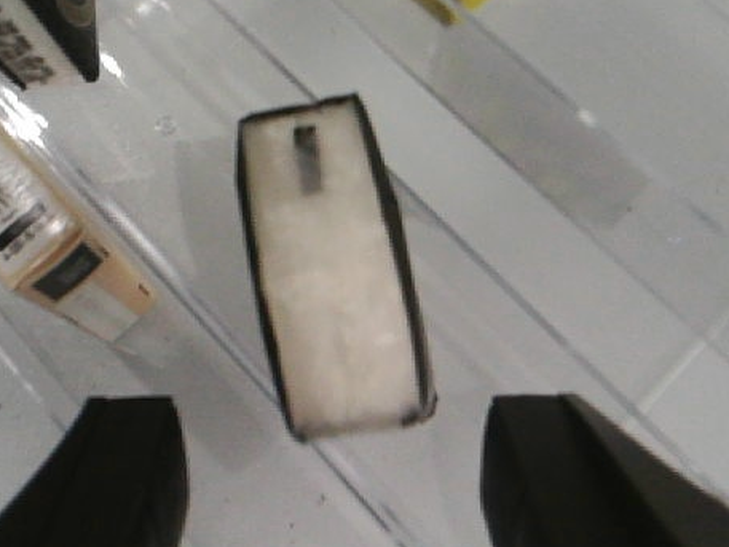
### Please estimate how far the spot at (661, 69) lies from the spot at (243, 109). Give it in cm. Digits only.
16.0

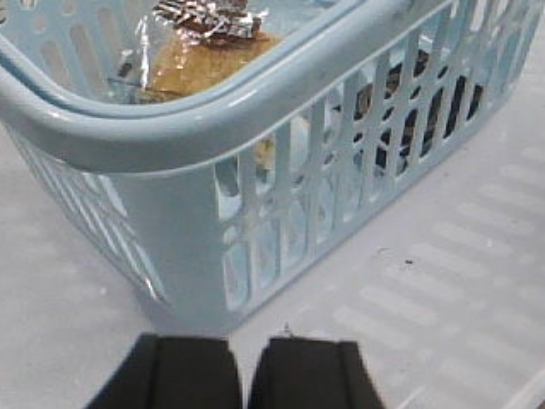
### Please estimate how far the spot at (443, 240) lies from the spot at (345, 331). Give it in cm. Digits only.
7.7

